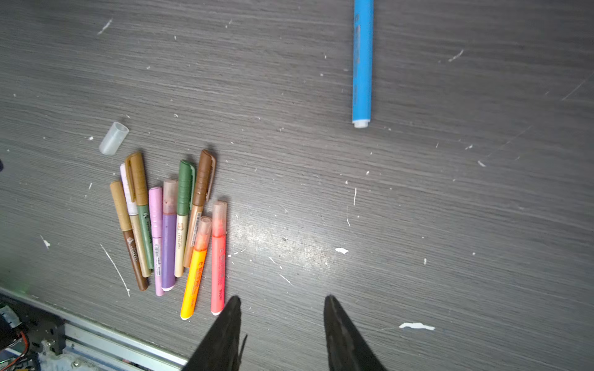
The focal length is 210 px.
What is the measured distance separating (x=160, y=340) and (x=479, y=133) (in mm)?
448

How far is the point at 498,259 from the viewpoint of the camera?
19.4cm

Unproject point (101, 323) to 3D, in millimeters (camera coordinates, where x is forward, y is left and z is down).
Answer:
(324, 291, 199)

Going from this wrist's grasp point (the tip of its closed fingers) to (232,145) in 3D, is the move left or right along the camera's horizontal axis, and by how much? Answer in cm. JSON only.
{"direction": "left", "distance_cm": 6.0}

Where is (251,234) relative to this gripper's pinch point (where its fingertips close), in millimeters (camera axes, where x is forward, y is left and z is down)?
(146, 43, 1)

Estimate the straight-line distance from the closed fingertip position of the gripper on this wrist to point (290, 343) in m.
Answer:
0.207

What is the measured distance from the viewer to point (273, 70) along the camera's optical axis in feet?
0.666

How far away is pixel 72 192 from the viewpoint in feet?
0.932

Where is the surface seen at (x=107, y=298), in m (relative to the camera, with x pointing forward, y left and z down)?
(0.308, 0.268, 0.154)

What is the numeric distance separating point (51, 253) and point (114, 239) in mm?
128

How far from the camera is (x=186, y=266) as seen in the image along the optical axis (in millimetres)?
255

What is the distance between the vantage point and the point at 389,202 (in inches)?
8.02

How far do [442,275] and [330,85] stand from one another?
20.6 centimetres

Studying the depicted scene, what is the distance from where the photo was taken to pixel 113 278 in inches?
11.74

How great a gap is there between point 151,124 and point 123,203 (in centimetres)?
9.9

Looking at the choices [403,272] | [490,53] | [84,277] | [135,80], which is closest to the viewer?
[490,53]

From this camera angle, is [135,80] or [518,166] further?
[135,80]

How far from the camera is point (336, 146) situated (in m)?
0.204

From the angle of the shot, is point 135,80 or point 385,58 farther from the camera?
point 135,80

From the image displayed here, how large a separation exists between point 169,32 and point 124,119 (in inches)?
4.26

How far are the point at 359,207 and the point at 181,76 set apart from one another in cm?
22.8

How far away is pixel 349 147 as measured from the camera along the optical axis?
0.663 ft

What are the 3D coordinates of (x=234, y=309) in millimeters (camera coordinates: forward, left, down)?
(76, 19, 42)

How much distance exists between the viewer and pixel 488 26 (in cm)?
16.5

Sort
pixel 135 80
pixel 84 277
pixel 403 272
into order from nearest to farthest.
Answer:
pixel 403 272 → pixel 135 80 → pixel 84 277

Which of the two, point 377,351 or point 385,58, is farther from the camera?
point 377,351

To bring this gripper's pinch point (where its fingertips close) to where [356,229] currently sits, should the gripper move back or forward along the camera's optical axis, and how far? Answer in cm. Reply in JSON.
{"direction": "forward", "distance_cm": 12.0}
